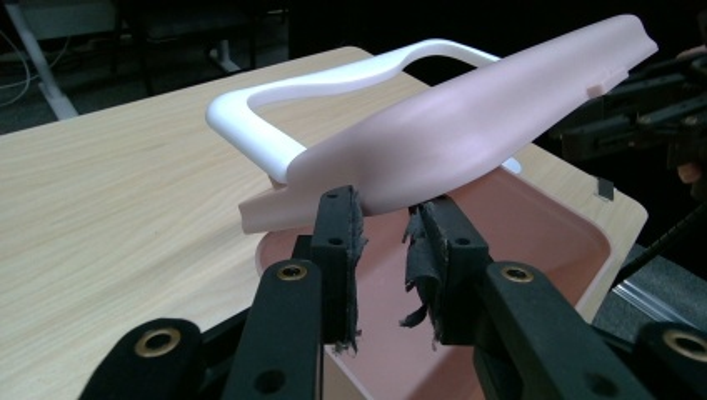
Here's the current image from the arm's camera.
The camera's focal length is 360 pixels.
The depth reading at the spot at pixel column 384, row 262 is 14.7 inches.
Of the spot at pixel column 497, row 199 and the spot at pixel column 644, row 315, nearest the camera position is the spot at pixel column 497, row 199.
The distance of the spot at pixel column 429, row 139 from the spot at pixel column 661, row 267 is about 64.4 inches.
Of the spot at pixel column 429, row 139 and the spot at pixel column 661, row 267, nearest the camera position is the spot at pixel column 429, row 139.
